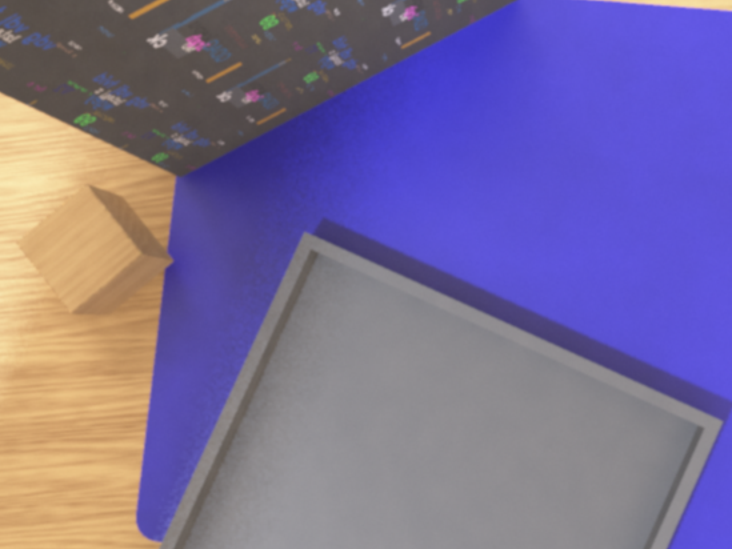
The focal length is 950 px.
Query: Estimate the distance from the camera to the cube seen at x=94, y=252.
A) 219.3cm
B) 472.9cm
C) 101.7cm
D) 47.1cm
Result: D) 47.1cm
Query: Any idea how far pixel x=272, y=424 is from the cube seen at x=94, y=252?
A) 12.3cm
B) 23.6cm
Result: A) 12.3cm
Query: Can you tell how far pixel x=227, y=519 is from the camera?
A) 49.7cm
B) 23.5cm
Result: A) 49.7cm
